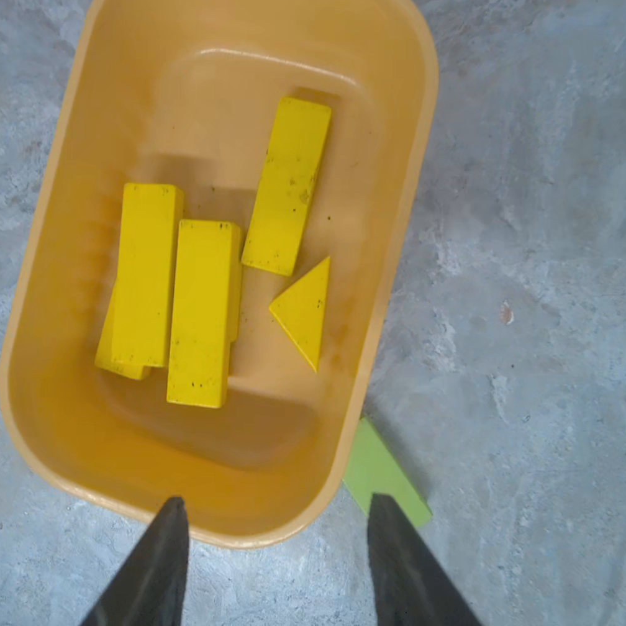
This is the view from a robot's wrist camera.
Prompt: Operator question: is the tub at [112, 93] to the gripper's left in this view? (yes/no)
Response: yes

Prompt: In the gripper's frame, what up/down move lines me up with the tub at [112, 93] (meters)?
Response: It's 0.069 meters up.

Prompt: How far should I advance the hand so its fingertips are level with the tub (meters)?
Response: 0.173 meters from the fingertips.

